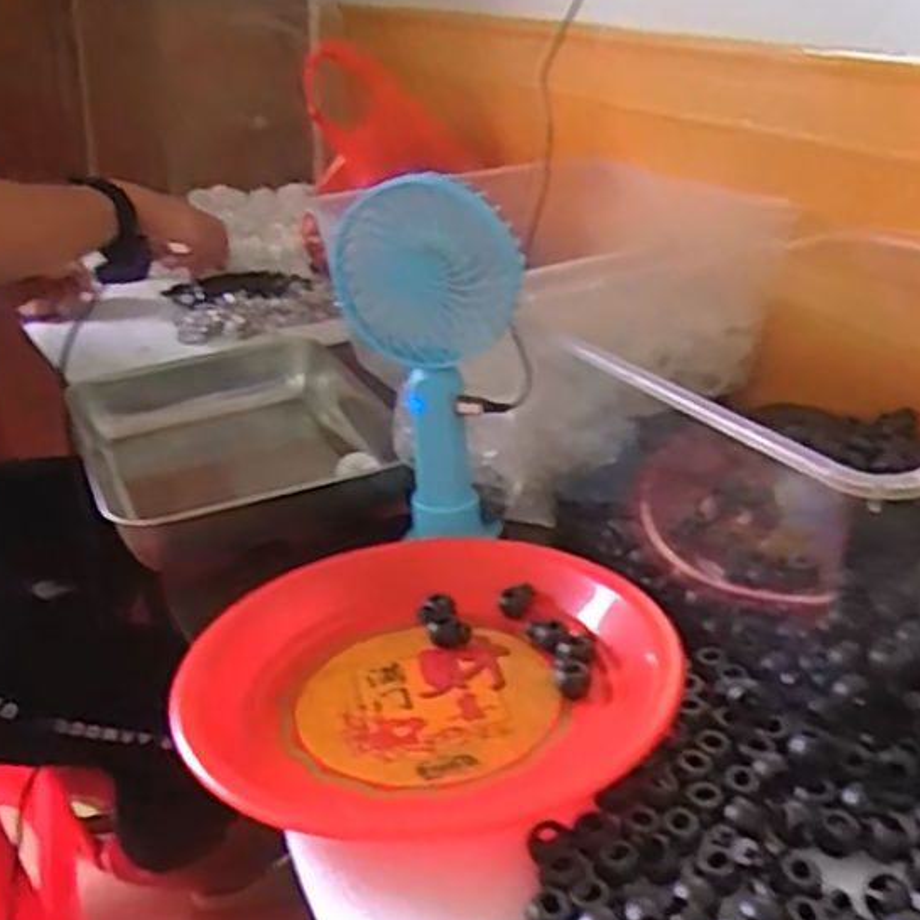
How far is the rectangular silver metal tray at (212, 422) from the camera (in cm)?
82.2
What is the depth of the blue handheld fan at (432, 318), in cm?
58.1
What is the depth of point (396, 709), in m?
0.477
